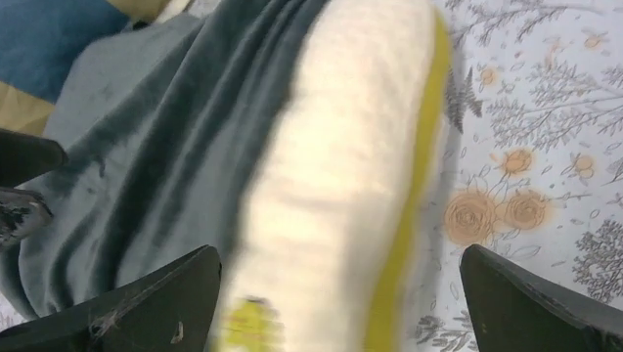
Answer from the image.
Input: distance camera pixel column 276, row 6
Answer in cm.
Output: 34.8 centimeters.
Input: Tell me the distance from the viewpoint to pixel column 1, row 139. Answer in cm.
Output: It's about 22.3 centimeters away.
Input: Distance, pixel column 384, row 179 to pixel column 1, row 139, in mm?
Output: They're about 202 millimeters apart.
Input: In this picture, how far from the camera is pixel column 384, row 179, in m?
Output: I'd estimate 0.253 meters.
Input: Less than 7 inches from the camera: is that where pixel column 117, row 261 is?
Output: No.
